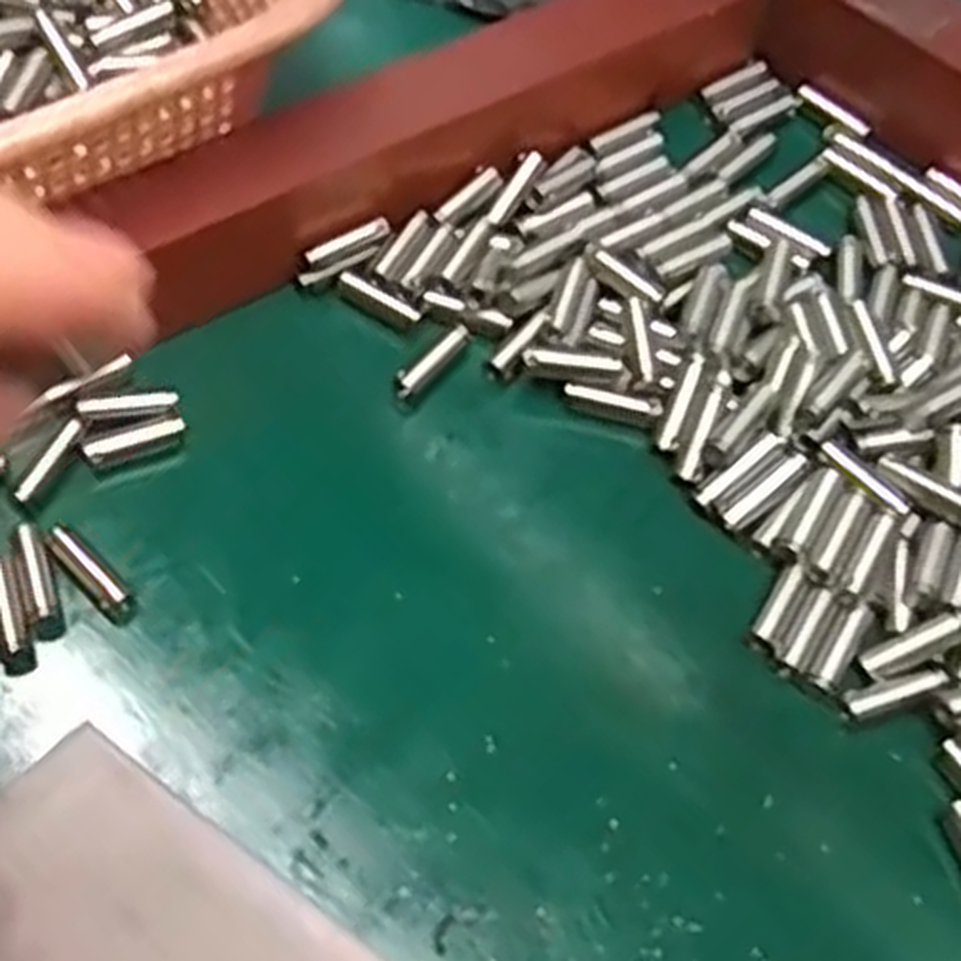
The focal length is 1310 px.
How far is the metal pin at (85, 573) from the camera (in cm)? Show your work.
Opposite edges: (49, 527), (131, 617)
True span: about 2.8 cm
Apparent span = sqrt((131 - 49)^2 + (617 - 527)^2) = 122 px
Depth = focal length * true span / apparent span = 1310 * 2.8 / 122 = 30.1 cm
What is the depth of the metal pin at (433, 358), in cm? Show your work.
Opposite edges: (398, 396), (467, 327)
True span: about 2.6 cm
Apparent span = sqrt((467 - 398)^2 + (396 - 327)^2) = 98 px
Depth = focal length * true span / apparent span = 1310 * 2.6 / 98 = 34.8 cm
